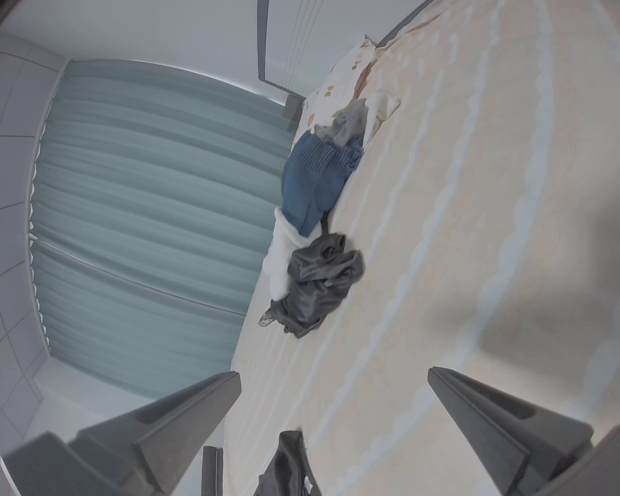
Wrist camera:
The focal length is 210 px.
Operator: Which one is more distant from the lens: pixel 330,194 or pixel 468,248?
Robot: Pixel 330,194 lies farther out.
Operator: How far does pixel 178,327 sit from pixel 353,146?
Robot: About 2.024 m apart.
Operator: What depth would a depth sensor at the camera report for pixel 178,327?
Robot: Approximately 1.642 m.
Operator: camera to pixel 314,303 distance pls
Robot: Around 0.270 m.
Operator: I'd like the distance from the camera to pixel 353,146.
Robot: Pixel 353,146 sits about 0.373 m away.
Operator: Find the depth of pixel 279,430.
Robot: It's roughly 0.298 m from the lens.
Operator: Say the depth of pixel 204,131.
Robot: Maybe 1.327 m.
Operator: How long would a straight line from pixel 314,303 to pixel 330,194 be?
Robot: Approximately 0.226 m.
